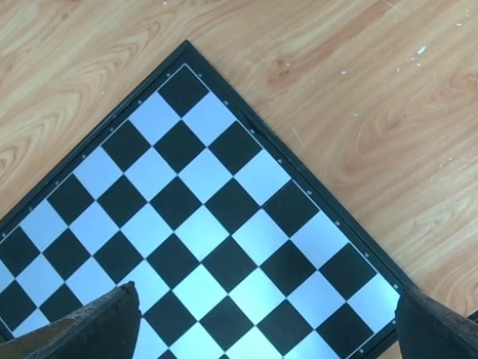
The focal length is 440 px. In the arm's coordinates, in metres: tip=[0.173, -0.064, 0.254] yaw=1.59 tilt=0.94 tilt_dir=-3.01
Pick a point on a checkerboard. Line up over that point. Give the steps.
Checkerboard: pixel (181, 210)
Spot straight below the gripper: (308, 274)
Gap right in the picture ≈ -0.112 m
Gap up in the picture ≈ 0.053 m
Picture right, in the arm's axes = (cos(yaw), sin(yaw)) = (cos(1.59), sin(1.59)) = (-0.019, 1.000)
Picture up, in the arm's axes = (-sin(yaw), cos(yaw)) = (-1.000, -0.019)
Move = gap right * picture right + gap up * picture up = -0.112 * (-0.019, 1.000) + 0.053 * (-1.000, -0.019) = (-0.051, -0.113) m
Goal = tip + move = (0.173, -0.064) + (-0.051, -0.113) = (0.122, -0.177) m
Length of the move = sqrt((-0.051)^2 + (-0.113)^2) = 0.124 m
Lined up already (within 0.02 m)? 0.124 >= 0.02, so no
